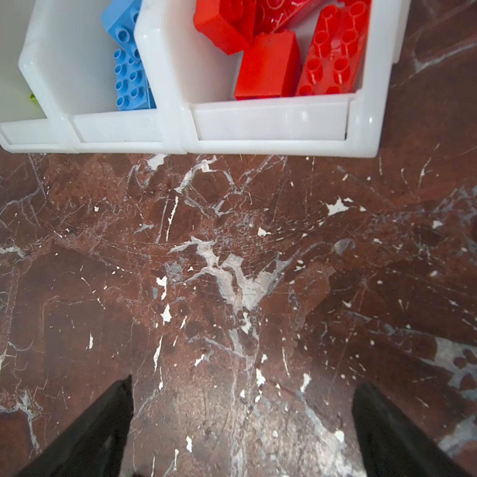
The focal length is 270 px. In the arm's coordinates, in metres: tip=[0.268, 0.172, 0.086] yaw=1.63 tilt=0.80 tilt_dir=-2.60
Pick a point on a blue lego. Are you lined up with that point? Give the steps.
Blue lego: at (119, 15)
Going straight down, the gripper lands at: (291, 355)
Offset right in the image ≈ -0.097 m
Offset up in the image ≈ 0.219 m
Image right, in the arm's axes = (cos(yaw), sin(yaw)) = (cos(1.63), sin(1.63)) = (-0.059, 0.998)
Image up, in the arm's axes = (-sin(yaw), cos(yaw)) = (-0.998, -0.059)
Move = offset right × image right + offset up × image up = -0.097 × (-0.059, 0.998) + 0.219 × (-0.998, -0.059) = (-0.213, -0.110) m
New position = tip + move = (0.268, 0.172) + (-0.213, -0.110) = (0.055, 0.062) m
Length of the move = √((-0.213)² + (-0.110)²) = 0.240 m
Lined up (within 0.02 m)? 0.240 ≥ 0.02, so no
